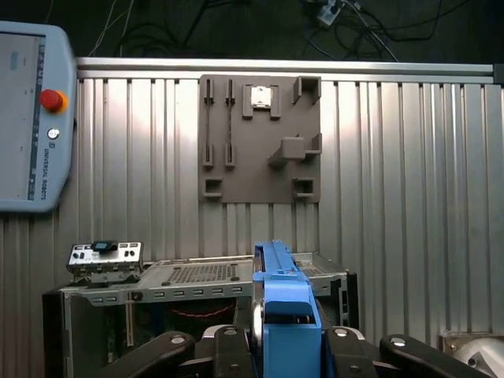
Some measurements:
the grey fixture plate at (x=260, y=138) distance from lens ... 53 centimetres
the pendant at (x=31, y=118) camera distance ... 48 centimetres
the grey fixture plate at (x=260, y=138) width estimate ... 20 centimetres
